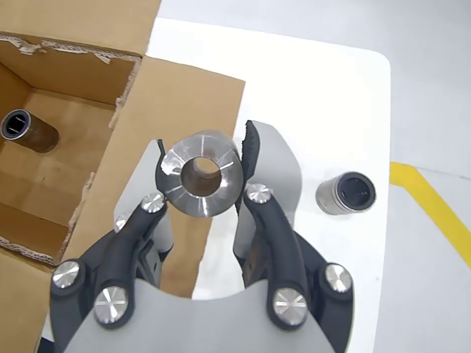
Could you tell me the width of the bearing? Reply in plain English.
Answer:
I'd put it at 4.9cm.
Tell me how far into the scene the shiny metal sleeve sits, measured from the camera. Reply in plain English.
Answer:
Roughly 10.8cm.
